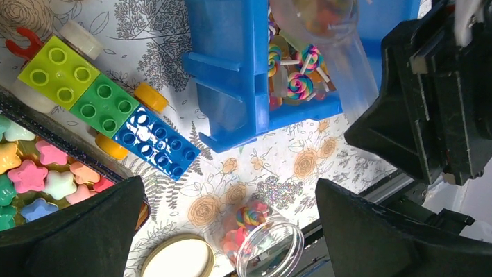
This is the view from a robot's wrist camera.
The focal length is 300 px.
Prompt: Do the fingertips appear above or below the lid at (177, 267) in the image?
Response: above

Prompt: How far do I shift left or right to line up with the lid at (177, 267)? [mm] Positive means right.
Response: -59

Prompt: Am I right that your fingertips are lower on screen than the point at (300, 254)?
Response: no

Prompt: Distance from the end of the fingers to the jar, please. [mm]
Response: 195

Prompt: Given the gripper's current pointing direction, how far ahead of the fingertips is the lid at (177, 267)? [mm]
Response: 30

